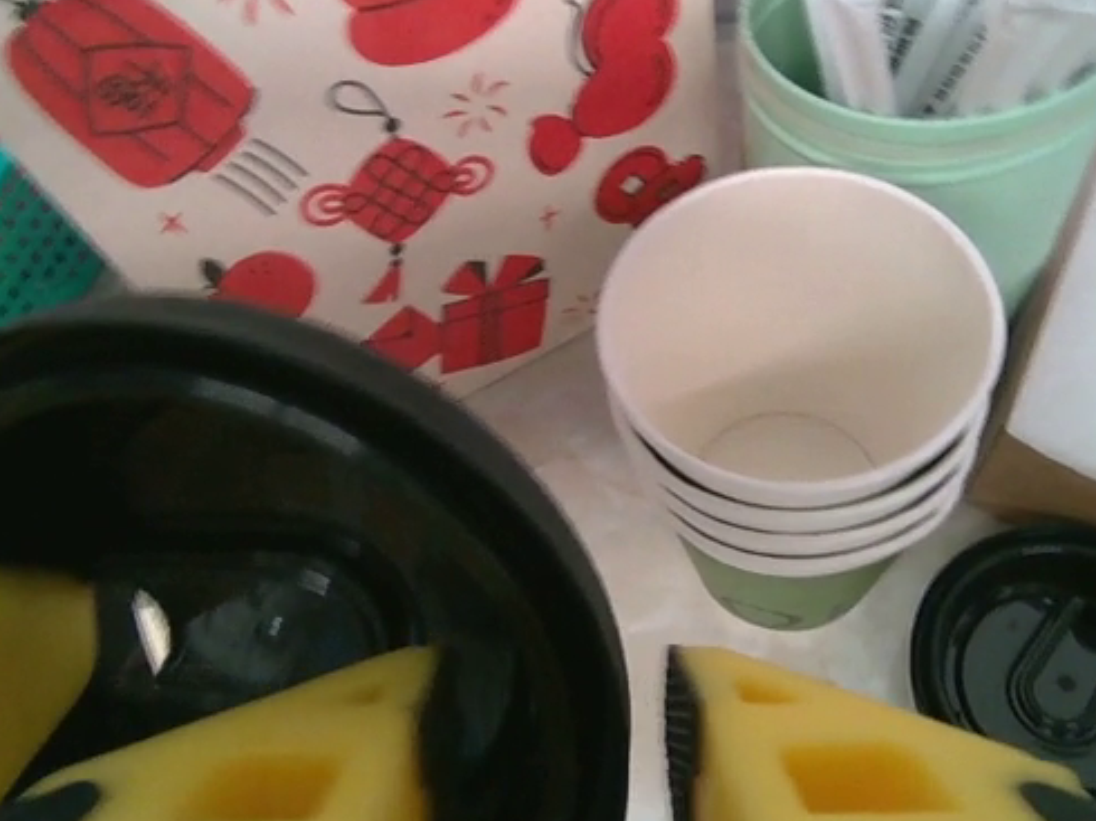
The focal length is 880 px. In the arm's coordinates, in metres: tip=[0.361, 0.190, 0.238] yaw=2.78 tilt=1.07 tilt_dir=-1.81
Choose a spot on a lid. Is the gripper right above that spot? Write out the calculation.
Lid: at (269, 553)
Where the gripper would land: (563, 690)
Gap right in the image ≈ -0.036 m
Gap up in the image ≈ 0.018 m
Image right, in the arm's axes = (cos(yaw), sin(yaw)) = (cos(2.78), sin(2.78)) = (-0.935, 0.354)
Image up, in the arm's axes = (-sin(yaw), cos(yaw)) = (-0.354, -0.935)
Move = gap right · image right + gap up · image up = -0.036 · (-0.935, 0.354) + 0.018 · (-0.354, -0.935) = (0.027, -0.030) m
Goal = tip + move = (0.361, 0.190) + (0.027, -0.030) = (0.388, 0.160) m
Length of the move = √(0.027² + (-0.030)²) = 0.040 m
Lined up (within 0.02 m)? 0.040 ≥ 0.02, so no
